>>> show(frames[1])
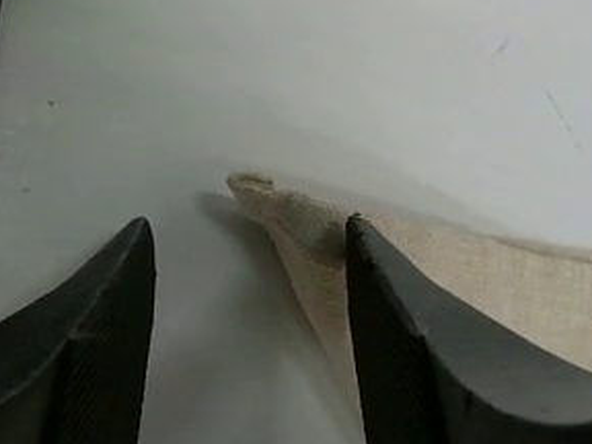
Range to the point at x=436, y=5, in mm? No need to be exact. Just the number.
210
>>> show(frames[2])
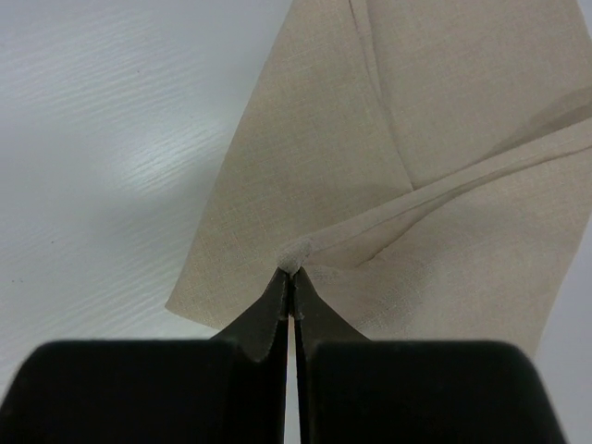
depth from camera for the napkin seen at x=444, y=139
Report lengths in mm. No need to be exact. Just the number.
235
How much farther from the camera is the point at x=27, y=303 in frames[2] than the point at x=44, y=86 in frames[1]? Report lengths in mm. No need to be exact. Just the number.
65
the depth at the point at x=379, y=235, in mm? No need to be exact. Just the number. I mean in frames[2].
225
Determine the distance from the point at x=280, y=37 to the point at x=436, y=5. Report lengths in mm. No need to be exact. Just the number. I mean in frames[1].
52
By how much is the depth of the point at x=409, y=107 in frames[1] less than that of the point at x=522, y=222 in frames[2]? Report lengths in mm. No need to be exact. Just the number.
31
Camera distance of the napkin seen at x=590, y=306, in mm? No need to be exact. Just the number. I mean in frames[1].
228
